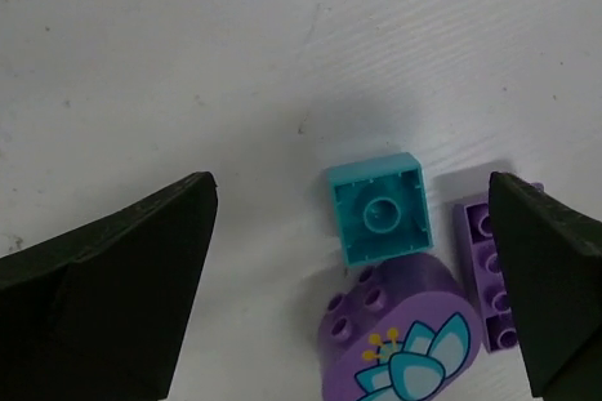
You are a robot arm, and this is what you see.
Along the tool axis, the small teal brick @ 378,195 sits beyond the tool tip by 0.8 centimeters.
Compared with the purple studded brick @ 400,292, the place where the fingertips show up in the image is higher.
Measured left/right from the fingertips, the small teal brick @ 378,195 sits 0.9 centimeters right.
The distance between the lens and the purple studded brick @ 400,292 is 17.3 centimeters.
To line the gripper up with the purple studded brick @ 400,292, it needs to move 1.7 centimeters right.
